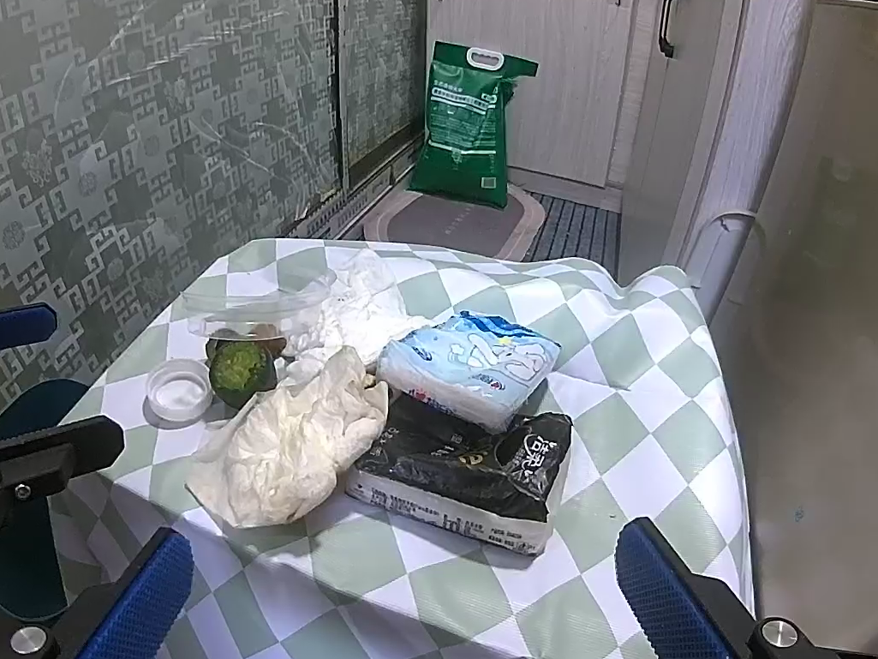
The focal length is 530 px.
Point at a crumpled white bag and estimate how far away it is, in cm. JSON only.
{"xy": [297, 452], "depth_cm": 16.4}
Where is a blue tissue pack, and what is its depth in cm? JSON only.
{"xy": [473, 362], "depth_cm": 19.9}
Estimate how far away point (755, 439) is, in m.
0.33
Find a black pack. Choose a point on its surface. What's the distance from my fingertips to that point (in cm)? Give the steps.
Where the fingertips would meet: at (406, 518), depth: about 12.9 cm
Black pack: at (463, 474), depth: about 16.8 cm
Ahead = object depth - fingertip depth = 16.8 - 12.9 = 3.9 cm
Right of the fingertips: about 1.9 cm
Down from the fingertips: about -0.4 cm
Distance = sqrt(ahead^2 + right^2 + down^2) = sqrt(3.9^2 + 1.9^2 + (-0.4)^2) = 4.4 cm
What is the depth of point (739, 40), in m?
0.33
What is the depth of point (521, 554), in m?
0.17
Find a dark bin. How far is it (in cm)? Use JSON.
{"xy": [28, 554], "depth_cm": 44.5}
